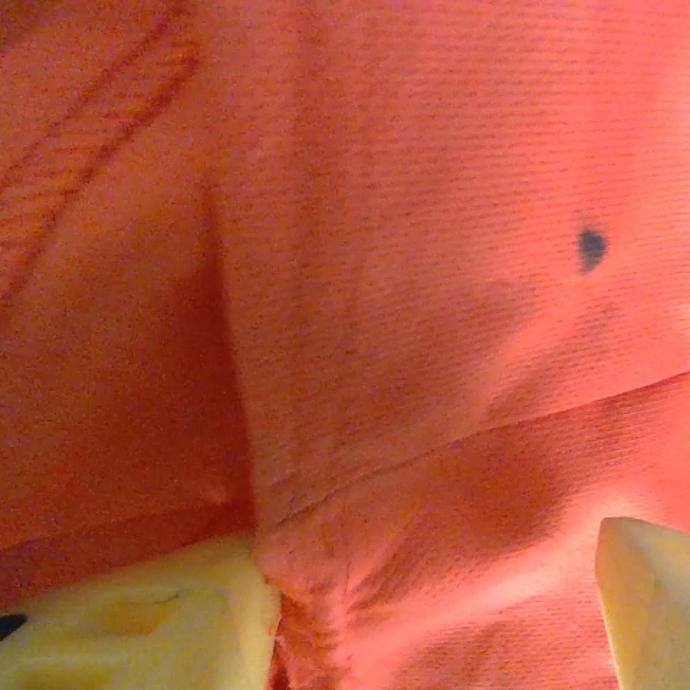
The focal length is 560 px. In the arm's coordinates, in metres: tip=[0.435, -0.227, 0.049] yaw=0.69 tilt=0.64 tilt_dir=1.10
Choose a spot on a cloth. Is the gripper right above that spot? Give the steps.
Cloth: pixel (410, 291)
Going straight down, the gripper lands at: (428, 541)
Gap right in the image ~ -0.006 m
Gap up in the image ~ 0.044 m
Image right, in the arm's axes = (cos(yaw), sin(yaw)) = (cos(0.69), sin(0.69)) = (0.771, 0.637)
Image up, in the arm's axes = (-sin(yaw), cos(yaw)) = (-0.637, 0.771)
Move = gap right * image right + gap up * image up = -0.006 * (0.771, 0.637) + 0.044 * (-0.637, 0.771) = (-0.033, 0.030) m
Target = tip + move = (0.435, -0.227) + (-0.033, 0.030) = (0.402, -0.197) m
Length of the move = sqrt((-0.033)**2 + 0.030**2) = 0.045 m
Lined up (within 0.02 m)? 0.045 >= 0.02, so no
